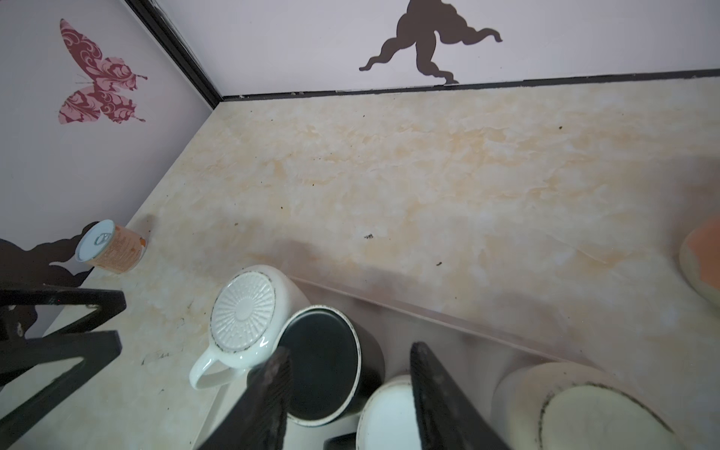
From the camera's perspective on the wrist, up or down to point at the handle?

down

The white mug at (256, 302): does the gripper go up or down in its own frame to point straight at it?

down

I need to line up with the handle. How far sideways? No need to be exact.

0.15 m to the left

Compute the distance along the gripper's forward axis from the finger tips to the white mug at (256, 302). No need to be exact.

around 0.13 m

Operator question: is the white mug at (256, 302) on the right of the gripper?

no

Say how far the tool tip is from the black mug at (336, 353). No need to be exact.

around 0.12 m

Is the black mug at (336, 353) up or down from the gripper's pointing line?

down

